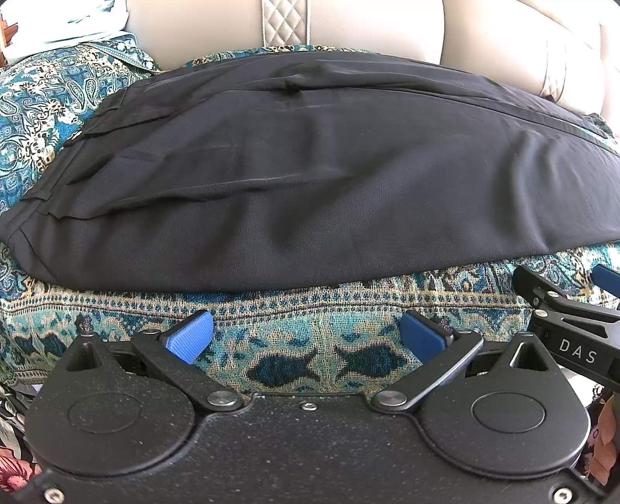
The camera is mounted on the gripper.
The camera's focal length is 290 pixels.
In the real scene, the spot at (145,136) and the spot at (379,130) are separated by 20 cm, point to point.
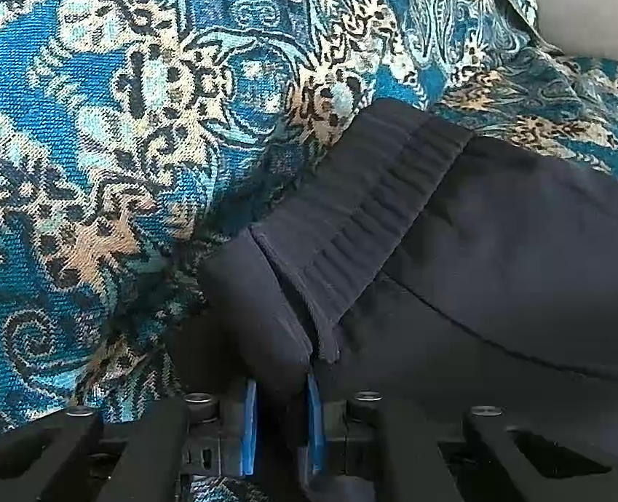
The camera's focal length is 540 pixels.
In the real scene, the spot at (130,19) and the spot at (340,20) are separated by 12 cm, point to point.
